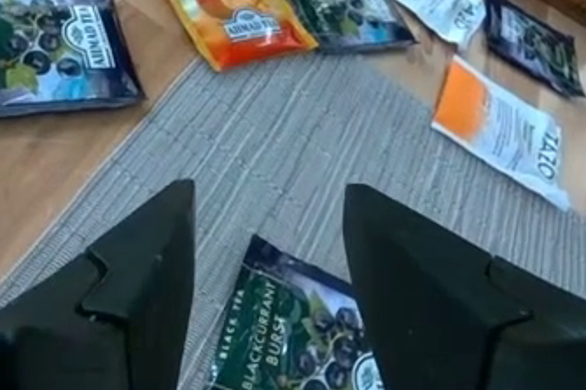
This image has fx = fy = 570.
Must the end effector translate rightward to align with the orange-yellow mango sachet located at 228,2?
no

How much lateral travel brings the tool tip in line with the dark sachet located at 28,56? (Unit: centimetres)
left: 8.5 centimetres

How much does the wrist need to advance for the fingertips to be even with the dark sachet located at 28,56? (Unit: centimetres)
10.8 centimetres

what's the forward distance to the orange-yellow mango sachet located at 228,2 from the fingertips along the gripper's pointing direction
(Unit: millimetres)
179 millimetres

